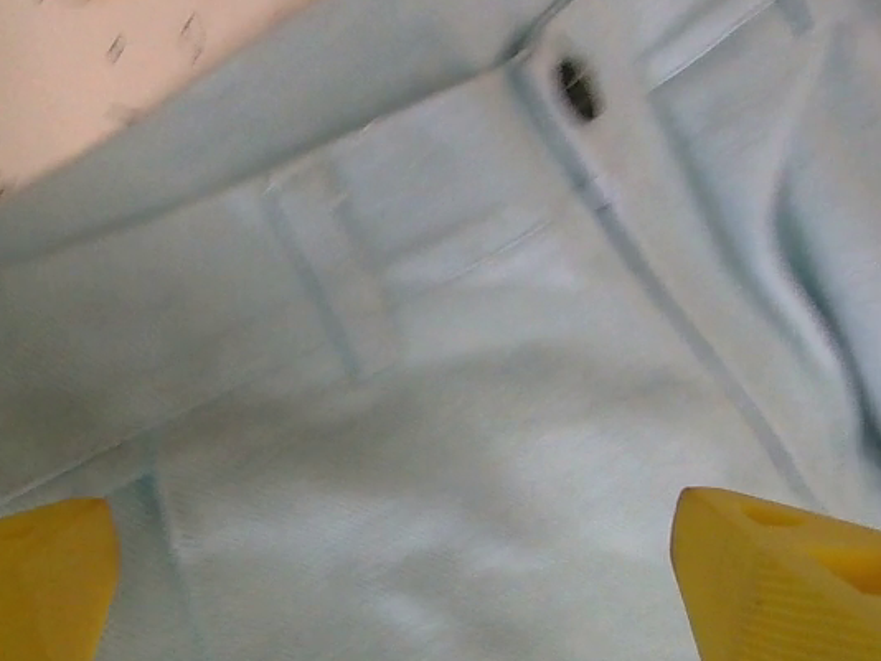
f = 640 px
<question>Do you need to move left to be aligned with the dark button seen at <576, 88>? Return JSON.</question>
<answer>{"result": false}</answer>
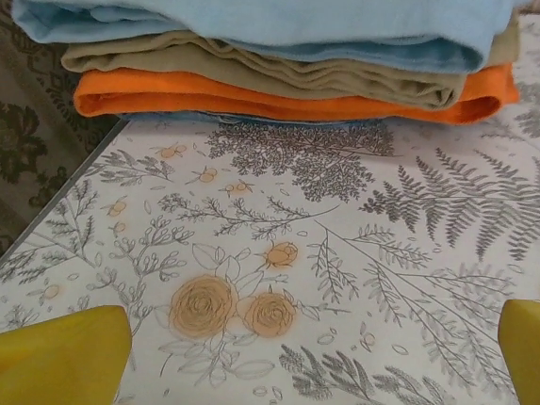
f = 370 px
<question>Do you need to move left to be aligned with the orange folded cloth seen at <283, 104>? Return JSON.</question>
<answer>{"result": true}</answer>
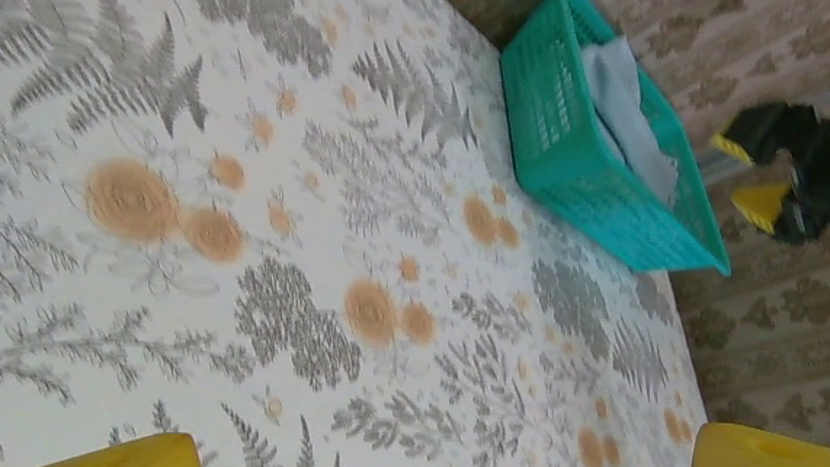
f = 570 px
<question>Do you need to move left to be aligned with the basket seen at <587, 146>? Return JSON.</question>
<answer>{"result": false}</answer>
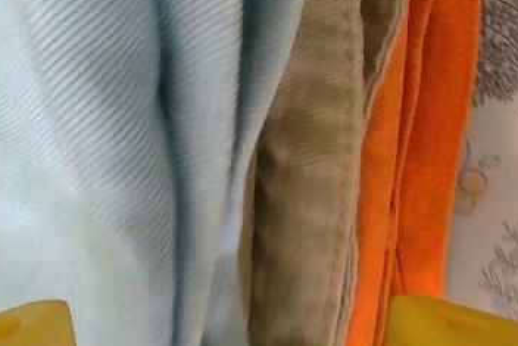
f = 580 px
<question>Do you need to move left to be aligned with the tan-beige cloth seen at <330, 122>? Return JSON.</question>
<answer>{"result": false}</answer>
